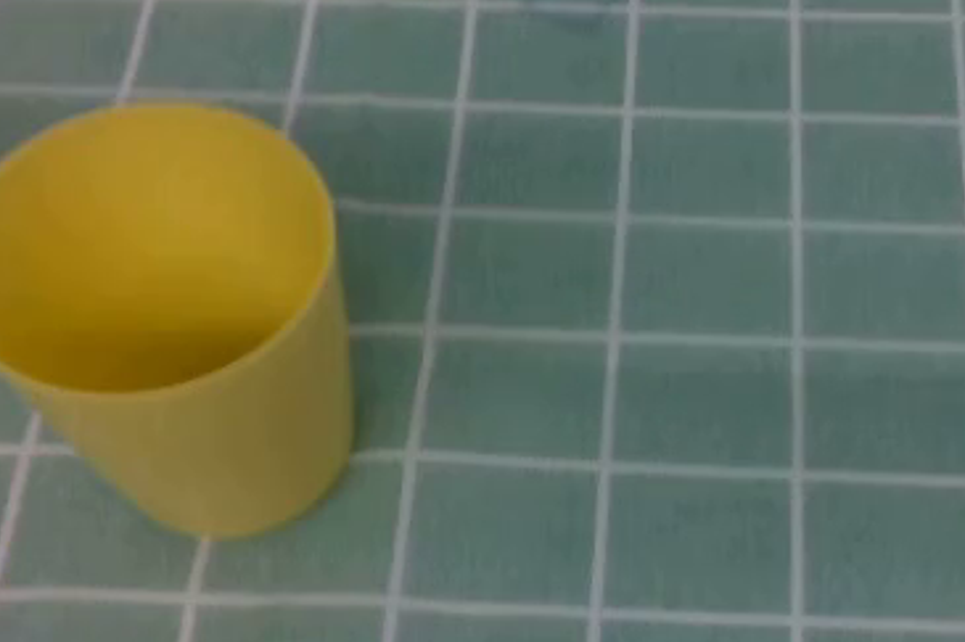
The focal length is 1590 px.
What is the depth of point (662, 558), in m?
0.395
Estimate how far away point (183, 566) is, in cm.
39.0
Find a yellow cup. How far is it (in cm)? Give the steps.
Location: (167, 323)
Edges: (28, 140), (347, 459)
Size in pixels = √((347 - 28)² + (459 - 140)²) = 451 px
Physical size ≈ 10.3 cm
Depth = focal length × physical size / size in pixels = 1590 × 10.3 / 451 = 36.3 cm
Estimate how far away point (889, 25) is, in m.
0.489
